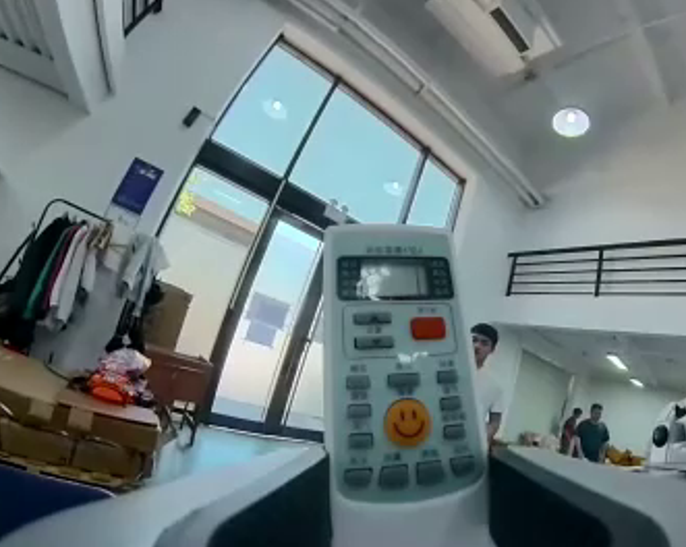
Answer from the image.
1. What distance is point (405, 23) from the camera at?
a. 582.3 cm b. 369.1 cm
b
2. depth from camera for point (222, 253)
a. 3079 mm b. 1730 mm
a
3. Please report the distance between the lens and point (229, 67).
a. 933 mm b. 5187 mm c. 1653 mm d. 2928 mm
d
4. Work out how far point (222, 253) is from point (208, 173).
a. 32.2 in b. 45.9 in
a
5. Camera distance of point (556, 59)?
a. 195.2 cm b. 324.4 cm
b
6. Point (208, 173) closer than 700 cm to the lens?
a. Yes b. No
a
